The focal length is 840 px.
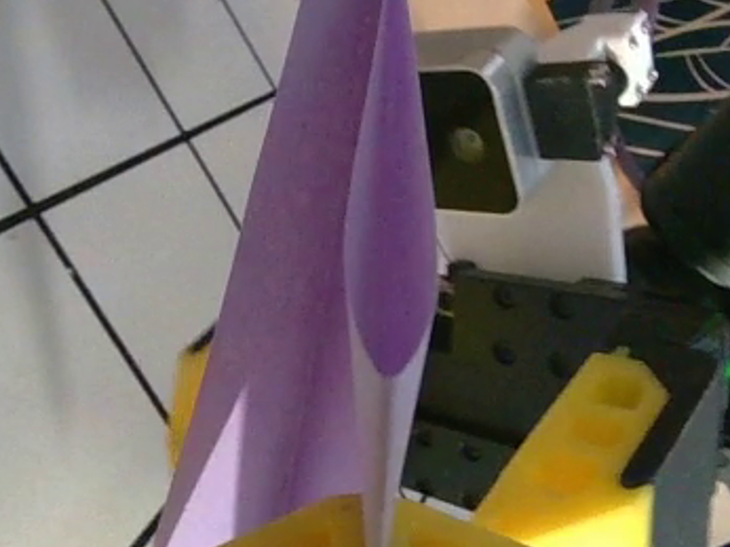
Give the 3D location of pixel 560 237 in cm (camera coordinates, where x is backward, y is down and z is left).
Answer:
(-21.5, -0.9, -5.0)

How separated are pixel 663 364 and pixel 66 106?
0.716ft

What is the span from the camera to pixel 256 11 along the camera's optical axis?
45.4 centimetres

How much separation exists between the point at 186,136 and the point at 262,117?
0.231 ft

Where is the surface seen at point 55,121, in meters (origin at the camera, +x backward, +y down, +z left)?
(-0.284, -0.053, 0.107)

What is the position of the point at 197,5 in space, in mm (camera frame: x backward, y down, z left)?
(-400, -131, 82)

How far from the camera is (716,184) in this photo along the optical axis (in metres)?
0.232

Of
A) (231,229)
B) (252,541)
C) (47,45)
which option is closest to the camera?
(252,541)

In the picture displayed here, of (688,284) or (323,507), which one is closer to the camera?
(323,507)

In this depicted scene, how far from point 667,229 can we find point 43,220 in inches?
7.47

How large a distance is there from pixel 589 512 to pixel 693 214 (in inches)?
4.62

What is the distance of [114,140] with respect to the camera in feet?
1.007

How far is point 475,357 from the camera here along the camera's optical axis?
0.734 feet

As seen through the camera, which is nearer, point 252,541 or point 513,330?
point 252,541

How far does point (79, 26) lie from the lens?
0.314m

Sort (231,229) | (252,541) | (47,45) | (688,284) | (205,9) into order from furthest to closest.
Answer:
(205,9)
(231,229)
(47,45)
(688,284)
(252,541)

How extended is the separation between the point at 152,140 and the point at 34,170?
6.8 cm

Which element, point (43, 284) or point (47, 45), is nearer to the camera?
point (43, 284)

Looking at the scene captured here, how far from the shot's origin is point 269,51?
0.447 metres

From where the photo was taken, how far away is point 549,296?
0.688 ft

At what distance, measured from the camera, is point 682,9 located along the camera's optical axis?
1.991ft

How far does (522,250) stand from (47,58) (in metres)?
0.185

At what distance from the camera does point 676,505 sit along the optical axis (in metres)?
0.158
